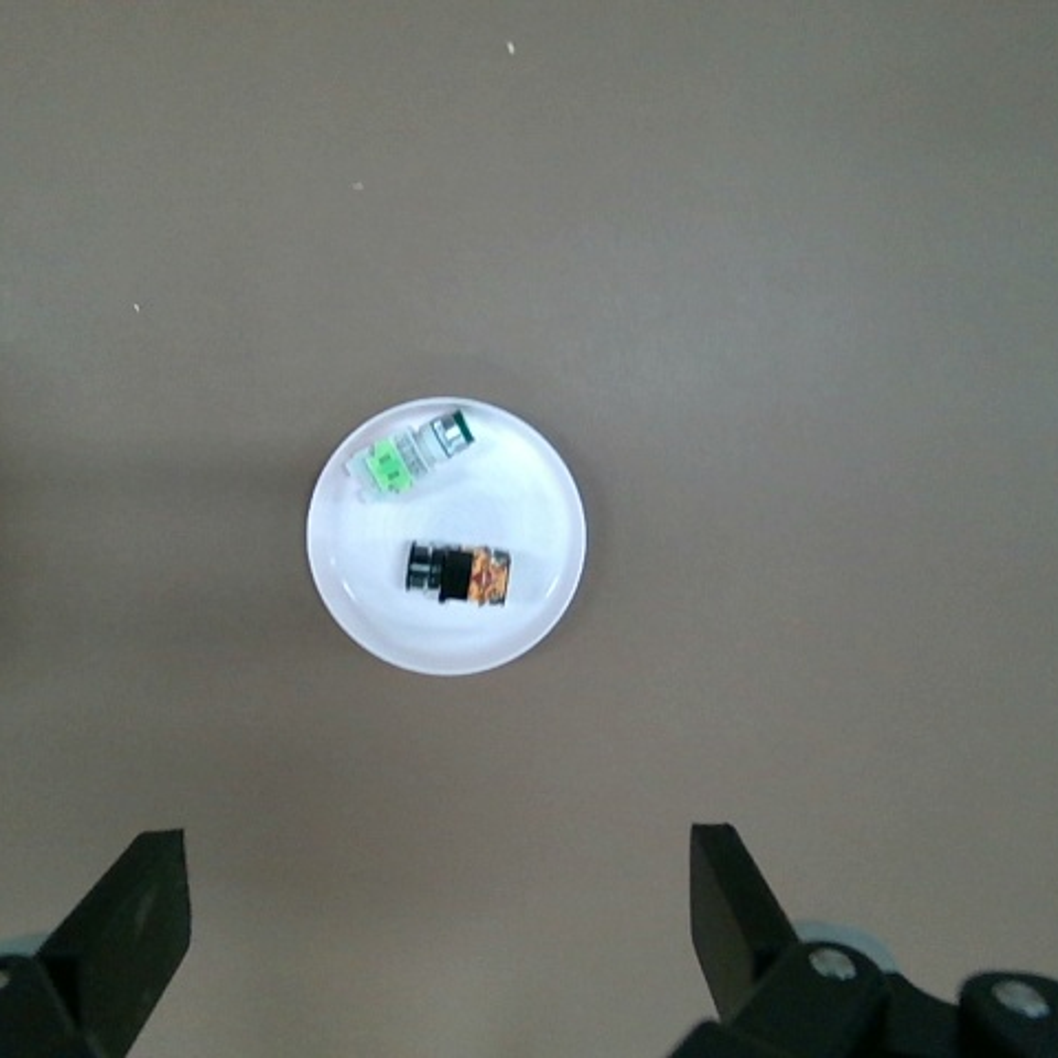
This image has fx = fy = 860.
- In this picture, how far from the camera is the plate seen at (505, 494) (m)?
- About 0.576 metres
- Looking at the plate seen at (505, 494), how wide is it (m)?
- About 0.186 metres
